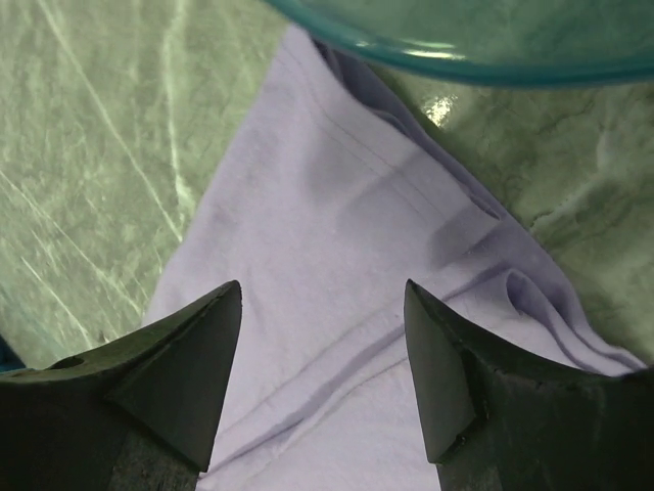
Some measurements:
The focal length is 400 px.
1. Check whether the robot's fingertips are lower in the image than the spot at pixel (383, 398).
nope
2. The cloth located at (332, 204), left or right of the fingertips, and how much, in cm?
0.4 cm to the right
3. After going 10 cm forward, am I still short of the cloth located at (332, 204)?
nope
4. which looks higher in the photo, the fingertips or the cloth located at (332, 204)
the cloth located at (332, 204)
